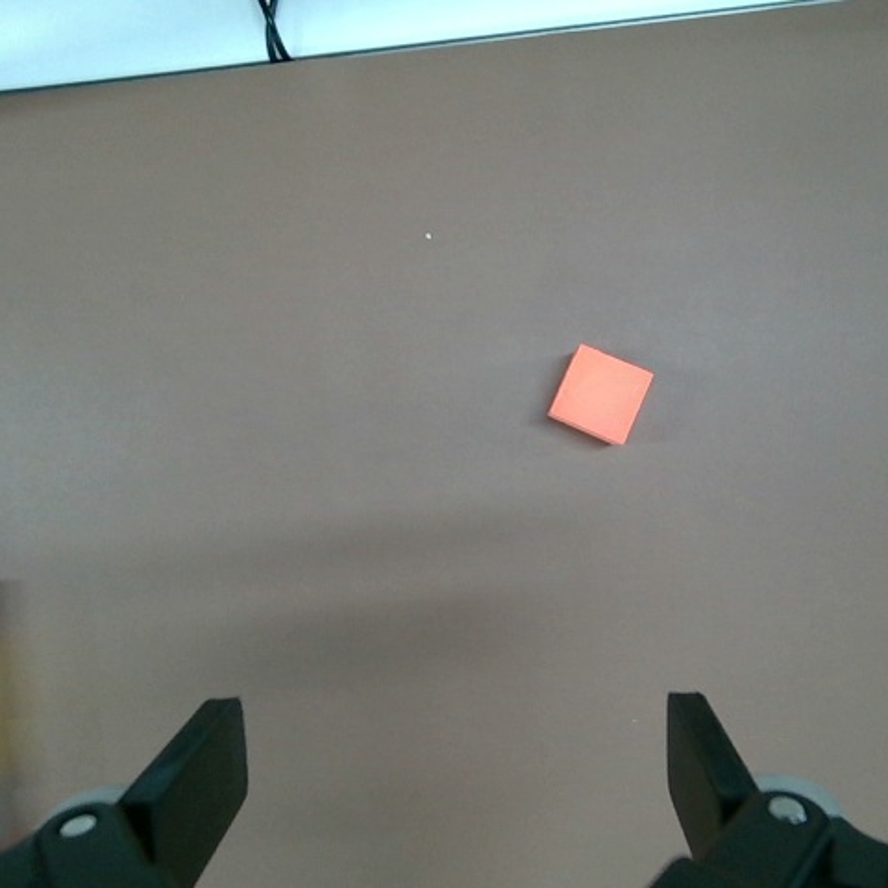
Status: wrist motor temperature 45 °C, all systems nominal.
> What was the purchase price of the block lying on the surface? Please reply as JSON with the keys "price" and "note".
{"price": null, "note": "The price cannot be determined from the photo."}
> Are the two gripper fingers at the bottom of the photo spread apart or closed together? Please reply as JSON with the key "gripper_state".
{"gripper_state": "spread apart"}
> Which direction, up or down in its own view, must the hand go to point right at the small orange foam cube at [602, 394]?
Needs to go up.
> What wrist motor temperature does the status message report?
45 °C
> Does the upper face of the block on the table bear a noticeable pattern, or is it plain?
The upper face of the block is plain, with no noticeable pattern.
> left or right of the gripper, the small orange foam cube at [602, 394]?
Easy: right.
